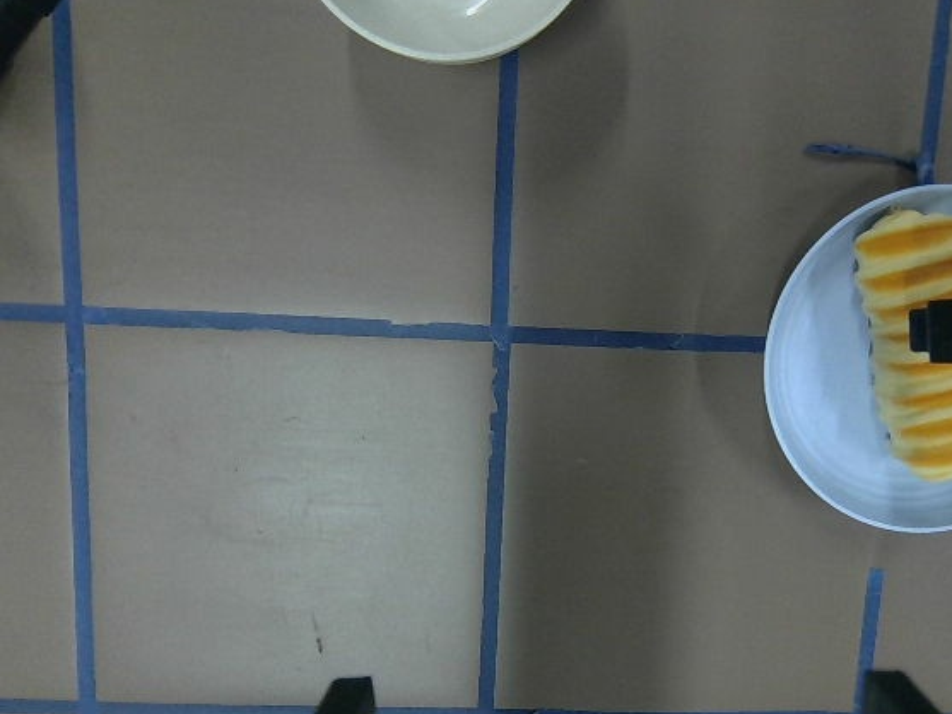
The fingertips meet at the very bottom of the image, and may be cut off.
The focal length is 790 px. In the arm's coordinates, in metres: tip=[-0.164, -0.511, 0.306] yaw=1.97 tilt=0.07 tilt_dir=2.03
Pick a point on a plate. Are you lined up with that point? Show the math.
Plate: at (822, 410)
Going straight down, the gripper lands at: (540, 445)
Error right in the picture: about 0.171 m
Error up in the picture: about 0.016 m
Picture right, in the arm's axes = (cos(yaw), sin(yaw)) = (cos(1.97), sin(1.97)) = (-0.389, 0.921)
Picture up, in the arm's axes = (-sin(yaw), cos(yaw)) = (-0.921, -0.389)
Move = error right * picture right + error up * picture up = 0.171 * (-0.389, 0.921) + 0.016 * (-0.921, -0.389) = (-0.081, 0.151) m
New position = tip + move = (-0.164, -0.511) + (-0.081, 0.151) = (-0.245, -0.360) m
Distance to move = sqrt((-0.081)^2 + 0.151^2) = 0.171 m
Lined up (within 0.02 m)? 0.171 >= 0.02, so no
